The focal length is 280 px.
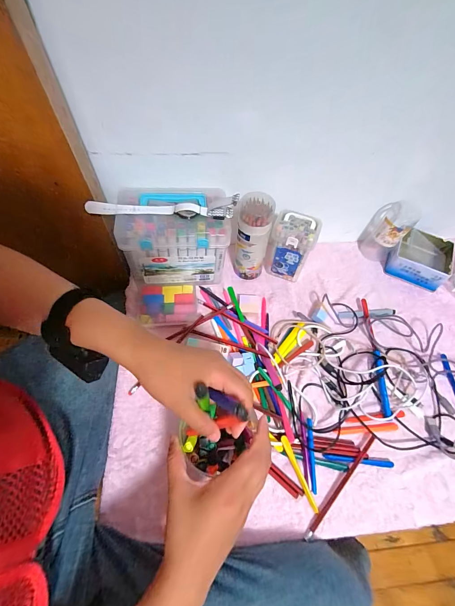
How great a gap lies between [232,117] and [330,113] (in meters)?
0.142

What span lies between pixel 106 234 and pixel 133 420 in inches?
12.95

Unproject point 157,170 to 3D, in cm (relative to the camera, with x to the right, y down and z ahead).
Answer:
(-12.9, -24.7, 51.2)

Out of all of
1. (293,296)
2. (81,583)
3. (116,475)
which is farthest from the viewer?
(293,296)

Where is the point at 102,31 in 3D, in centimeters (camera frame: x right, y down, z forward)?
(-12.7, -27.8, 27.6)

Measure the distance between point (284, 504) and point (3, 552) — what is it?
1.102ft

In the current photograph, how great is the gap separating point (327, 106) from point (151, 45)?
0.788 ft

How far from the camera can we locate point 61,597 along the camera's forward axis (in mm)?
323

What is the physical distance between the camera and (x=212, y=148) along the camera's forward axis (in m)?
0.462

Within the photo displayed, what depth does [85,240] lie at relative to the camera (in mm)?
519

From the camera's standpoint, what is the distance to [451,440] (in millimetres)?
472

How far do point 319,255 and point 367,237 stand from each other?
13.2 cm

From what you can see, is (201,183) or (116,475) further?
(201,183)

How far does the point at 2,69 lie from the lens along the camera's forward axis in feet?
1.040

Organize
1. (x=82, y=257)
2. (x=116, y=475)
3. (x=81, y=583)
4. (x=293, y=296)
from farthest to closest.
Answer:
1. (x=293, y=296)
2. (x=82, y=257)
3. (x=116, y=475)
4. (x=81, y=583)

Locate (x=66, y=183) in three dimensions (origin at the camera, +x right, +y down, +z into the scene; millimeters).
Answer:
(-254, -191, 443)

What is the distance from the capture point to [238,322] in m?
0.562

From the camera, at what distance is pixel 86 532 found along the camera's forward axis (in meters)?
0.381

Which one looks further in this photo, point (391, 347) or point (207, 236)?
point (391, 347)

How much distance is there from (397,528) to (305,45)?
24.49 inches

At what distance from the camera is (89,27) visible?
0.281 meters

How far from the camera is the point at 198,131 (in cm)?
42.3

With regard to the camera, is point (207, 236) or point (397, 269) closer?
point (207, 236)
